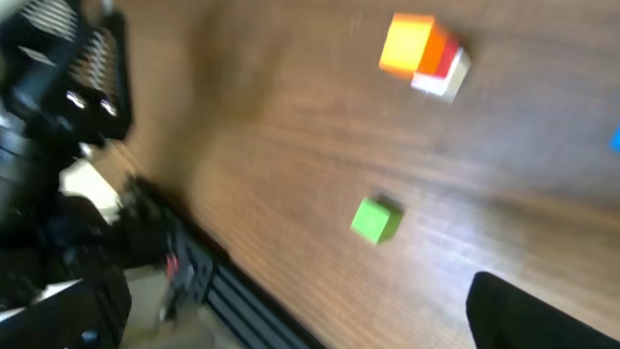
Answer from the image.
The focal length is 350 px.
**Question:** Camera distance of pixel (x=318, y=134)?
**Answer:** Pixel (x=318, y=134) sits about 0.349 meters away.

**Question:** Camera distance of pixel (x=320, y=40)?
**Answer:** Pixel (x=320, y=40) sits about 0.356 meters away.

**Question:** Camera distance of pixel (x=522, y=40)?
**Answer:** Pixel (x=522, y=40) sits about 0.247 meters away.

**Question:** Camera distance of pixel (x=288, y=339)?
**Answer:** Pixel (x=288, y=339) sits about 0.344 meters away.

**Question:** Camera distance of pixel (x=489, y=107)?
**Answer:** Pixel (x=489, y=107) sits about 0.256 meters away.

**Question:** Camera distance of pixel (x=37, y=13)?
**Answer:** Pixel (x=37, y=13) sits about 0.268 meters away.

